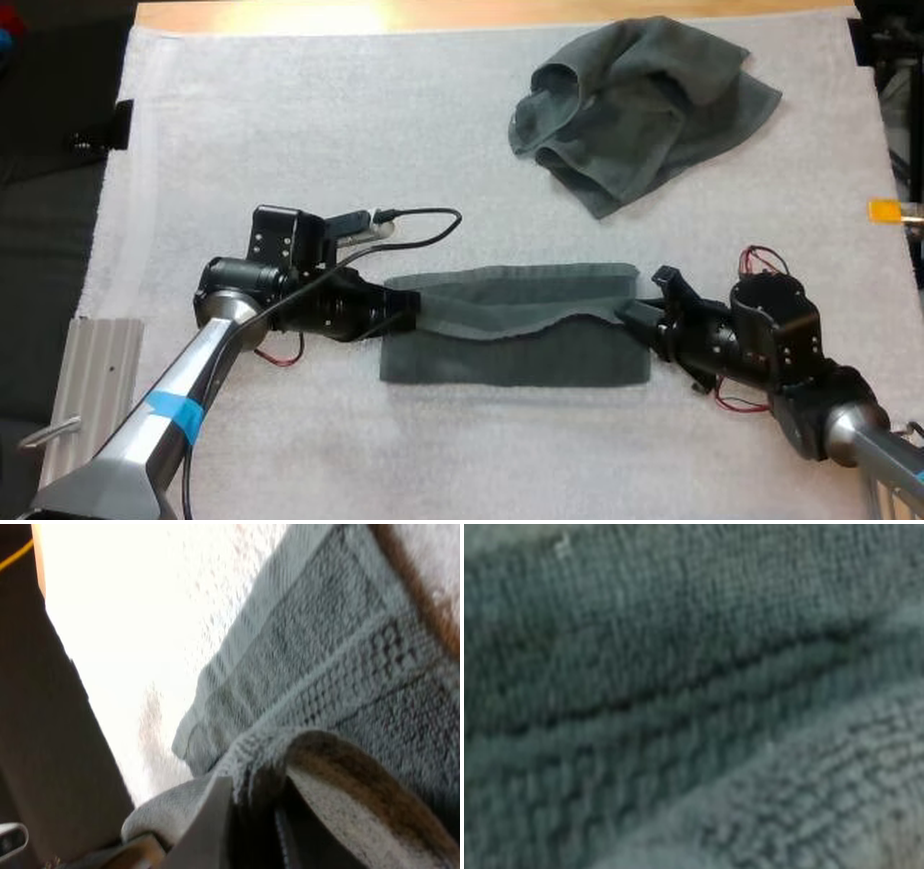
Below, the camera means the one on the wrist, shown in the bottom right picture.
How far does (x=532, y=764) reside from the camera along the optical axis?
0.374 feet

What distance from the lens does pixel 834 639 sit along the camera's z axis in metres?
0.13

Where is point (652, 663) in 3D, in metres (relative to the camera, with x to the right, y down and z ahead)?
(-0.005, -0.004, 0.120)

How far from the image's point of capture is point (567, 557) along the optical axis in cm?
11.3

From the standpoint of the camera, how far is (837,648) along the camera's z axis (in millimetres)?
134

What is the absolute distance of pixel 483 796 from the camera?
4.39 inches

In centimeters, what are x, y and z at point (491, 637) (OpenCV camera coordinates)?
(-2.1, -0.6, 11.0)

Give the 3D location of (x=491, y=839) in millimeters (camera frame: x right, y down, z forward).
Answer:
(-22, 15, 112)

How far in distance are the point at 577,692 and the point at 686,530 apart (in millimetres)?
23

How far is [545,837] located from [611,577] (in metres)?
0.03

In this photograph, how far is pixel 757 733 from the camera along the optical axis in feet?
0.42

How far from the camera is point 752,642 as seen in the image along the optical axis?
0.13 metres

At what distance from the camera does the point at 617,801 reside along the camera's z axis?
4.68 inches

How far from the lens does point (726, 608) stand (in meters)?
0.12
